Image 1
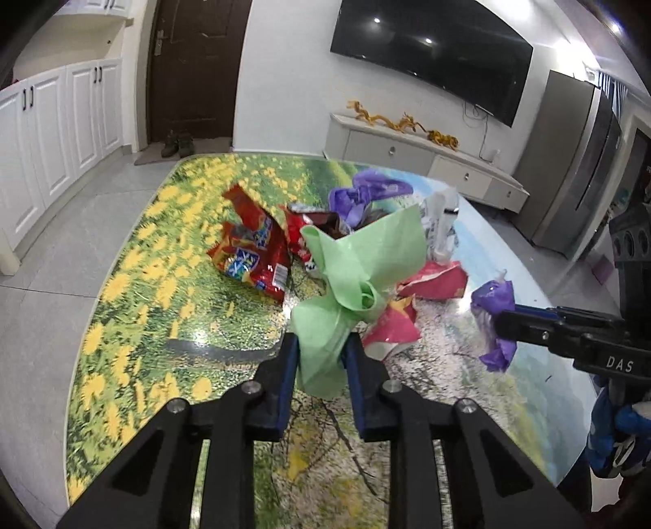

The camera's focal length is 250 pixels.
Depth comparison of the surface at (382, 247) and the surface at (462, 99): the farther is the surface at (462, 99).
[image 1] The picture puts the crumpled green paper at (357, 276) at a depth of 0.114 m.
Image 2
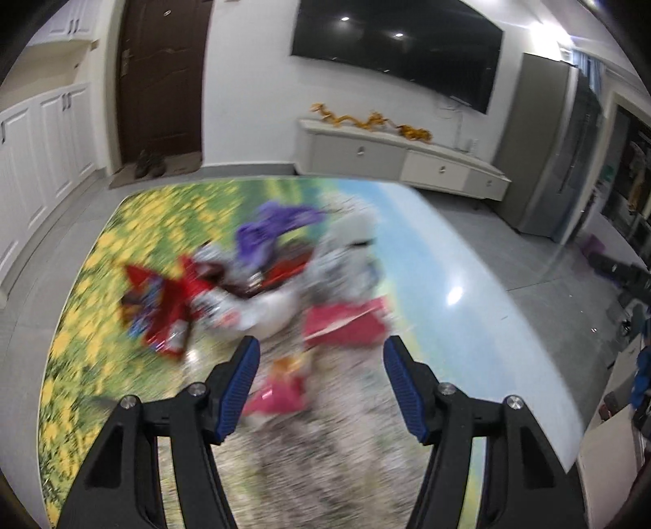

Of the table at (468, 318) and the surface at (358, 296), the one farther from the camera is the table at (468, 318).
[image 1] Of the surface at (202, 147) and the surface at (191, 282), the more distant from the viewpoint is the surface at (202, 147).
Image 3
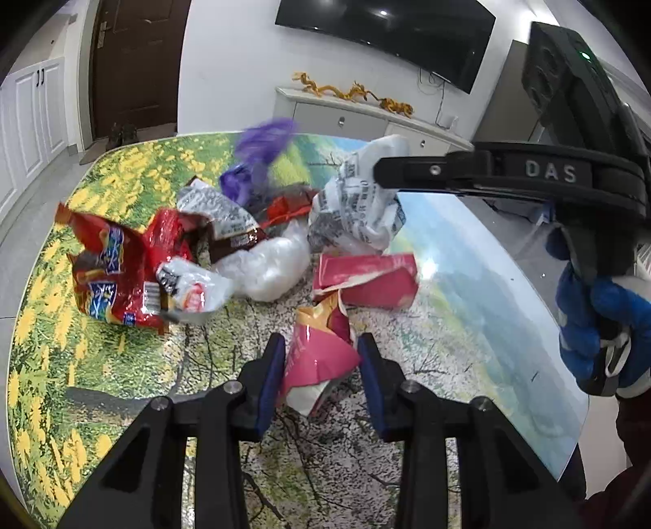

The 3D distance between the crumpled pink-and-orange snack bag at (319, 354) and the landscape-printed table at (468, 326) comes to 0.150 m.
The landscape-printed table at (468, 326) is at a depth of 0.186 m.
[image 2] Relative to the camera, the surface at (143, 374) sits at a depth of 0.153 m.
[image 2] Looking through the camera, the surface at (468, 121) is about 1.490 m away.
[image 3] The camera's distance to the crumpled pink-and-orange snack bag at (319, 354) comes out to 0.108 m.
